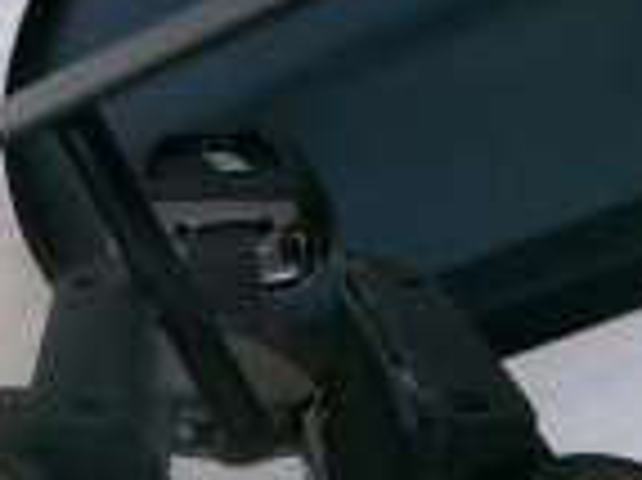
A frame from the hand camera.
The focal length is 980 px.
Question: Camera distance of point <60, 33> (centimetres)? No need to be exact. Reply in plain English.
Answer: The camera is 25 cm from point <60, 33>.

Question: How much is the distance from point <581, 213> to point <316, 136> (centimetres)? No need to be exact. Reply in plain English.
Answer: Around 8 cm.

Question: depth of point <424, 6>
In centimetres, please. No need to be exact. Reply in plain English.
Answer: Somewhere near 27 cm.

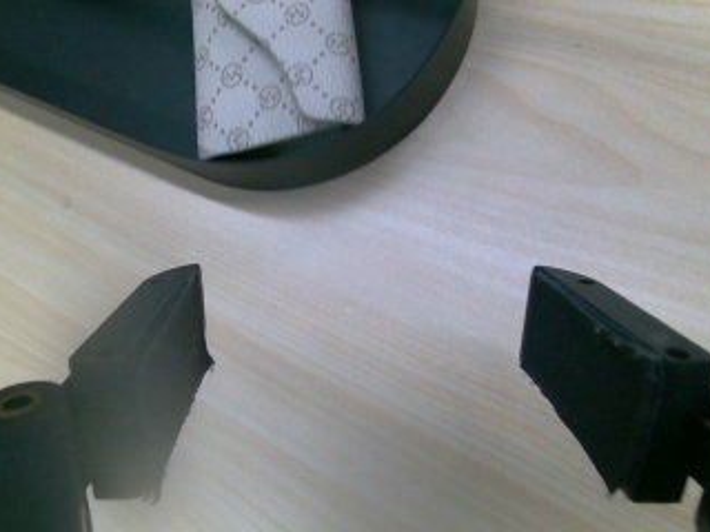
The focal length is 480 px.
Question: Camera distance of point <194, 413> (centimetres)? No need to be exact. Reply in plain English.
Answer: The camera is 17 cm from point <194, 413>.

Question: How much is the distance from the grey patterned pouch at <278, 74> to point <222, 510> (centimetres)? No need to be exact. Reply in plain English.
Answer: Around 15 cm.

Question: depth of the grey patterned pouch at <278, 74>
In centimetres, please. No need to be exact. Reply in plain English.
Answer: Somewhere near 17 cm.

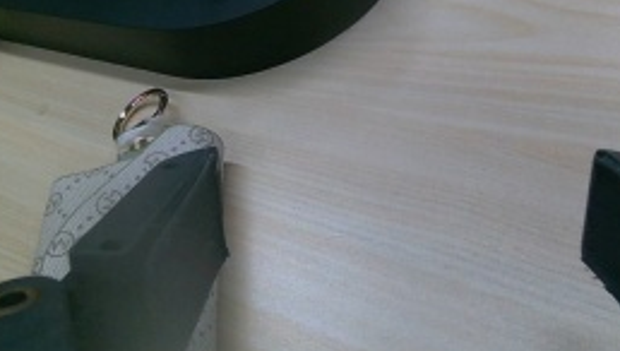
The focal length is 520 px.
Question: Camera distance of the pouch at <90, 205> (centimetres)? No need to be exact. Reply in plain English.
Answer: The camera is 17 cm from the pouch at <90, 205>.

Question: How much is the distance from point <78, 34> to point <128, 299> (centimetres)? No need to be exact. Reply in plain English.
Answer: Around 21 cm.

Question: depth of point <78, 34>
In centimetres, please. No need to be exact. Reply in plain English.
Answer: Somewhere near 25 cm.

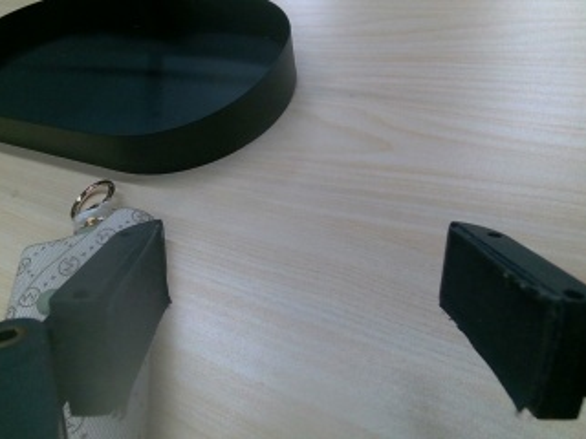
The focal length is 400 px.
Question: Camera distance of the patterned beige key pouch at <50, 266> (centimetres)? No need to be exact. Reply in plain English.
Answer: The camera is 16 cm from the patterned beige key pouch at <50, 266>.

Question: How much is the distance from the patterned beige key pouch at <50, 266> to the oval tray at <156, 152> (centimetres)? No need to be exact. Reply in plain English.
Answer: Around 8 cm.

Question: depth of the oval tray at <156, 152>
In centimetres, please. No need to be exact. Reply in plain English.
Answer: Somewhere near 21 cm.

